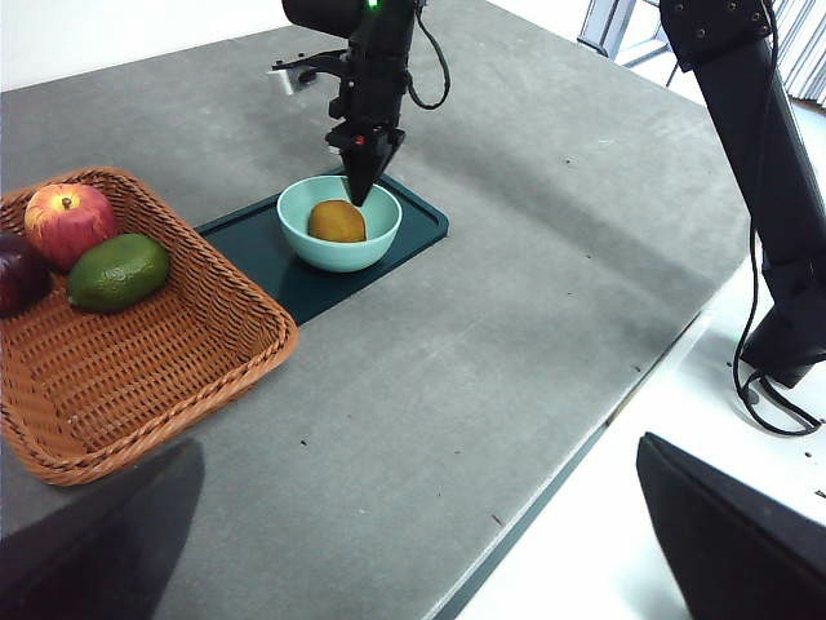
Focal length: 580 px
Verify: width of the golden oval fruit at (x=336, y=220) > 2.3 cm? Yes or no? Yes.
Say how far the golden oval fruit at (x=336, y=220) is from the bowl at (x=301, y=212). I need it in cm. Approximately 5.1 cm.
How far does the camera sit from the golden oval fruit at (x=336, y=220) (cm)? Approximately 57.1 cm.
